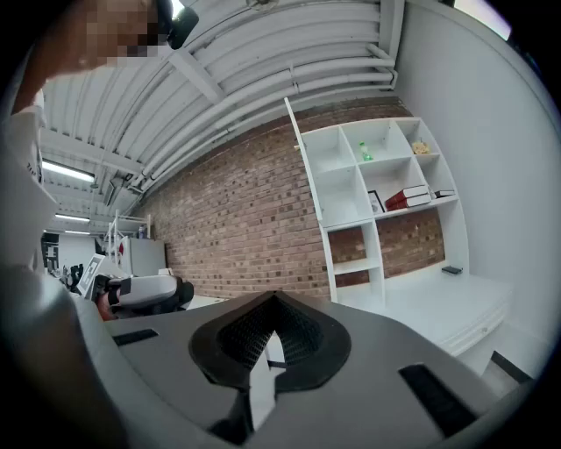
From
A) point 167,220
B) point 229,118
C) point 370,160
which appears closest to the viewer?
point 370,160

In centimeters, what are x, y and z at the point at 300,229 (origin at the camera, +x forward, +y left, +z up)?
(103.4, -17.6, -3.1)

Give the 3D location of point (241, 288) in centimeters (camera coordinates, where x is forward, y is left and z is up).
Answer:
(114.6, 34.1, -58.7)

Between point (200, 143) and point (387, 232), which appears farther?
point (200, 143)

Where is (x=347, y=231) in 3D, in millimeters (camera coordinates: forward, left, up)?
(918, -519, -42)

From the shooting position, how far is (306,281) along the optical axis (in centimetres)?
97.6

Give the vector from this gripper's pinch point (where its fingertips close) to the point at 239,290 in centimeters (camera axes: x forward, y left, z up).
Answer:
(104.3, 35.3, -56.5)

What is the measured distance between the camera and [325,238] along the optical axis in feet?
2.24

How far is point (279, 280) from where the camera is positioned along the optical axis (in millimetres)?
1044

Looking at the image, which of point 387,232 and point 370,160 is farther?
point 387,232

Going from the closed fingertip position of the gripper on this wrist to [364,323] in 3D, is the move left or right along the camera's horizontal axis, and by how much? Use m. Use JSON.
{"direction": "right", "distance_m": 0.052}

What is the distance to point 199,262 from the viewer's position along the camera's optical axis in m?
1.35

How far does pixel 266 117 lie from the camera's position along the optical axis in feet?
4.07

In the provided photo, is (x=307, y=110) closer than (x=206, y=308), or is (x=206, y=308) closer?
(x=206, y=308)

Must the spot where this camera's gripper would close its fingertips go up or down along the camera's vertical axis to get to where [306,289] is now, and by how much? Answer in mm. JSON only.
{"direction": "down", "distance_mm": 454}

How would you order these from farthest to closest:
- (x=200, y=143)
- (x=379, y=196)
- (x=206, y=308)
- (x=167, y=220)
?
(x=167, y=220)
(x=200, y=143)
(x=379, y=196)
(x=206, y=308)

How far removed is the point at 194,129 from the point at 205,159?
17.93 inches

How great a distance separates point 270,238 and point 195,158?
161.0 cm

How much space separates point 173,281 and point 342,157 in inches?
42.05

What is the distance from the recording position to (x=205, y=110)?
46.79 inches

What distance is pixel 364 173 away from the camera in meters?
0.76

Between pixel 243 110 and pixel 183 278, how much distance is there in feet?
6.76

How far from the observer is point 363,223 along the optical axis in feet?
2.07

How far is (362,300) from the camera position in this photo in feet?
2.27

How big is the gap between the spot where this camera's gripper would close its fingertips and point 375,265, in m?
0.74

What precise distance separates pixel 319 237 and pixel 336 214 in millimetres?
222

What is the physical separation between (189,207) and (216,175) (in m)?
0.54
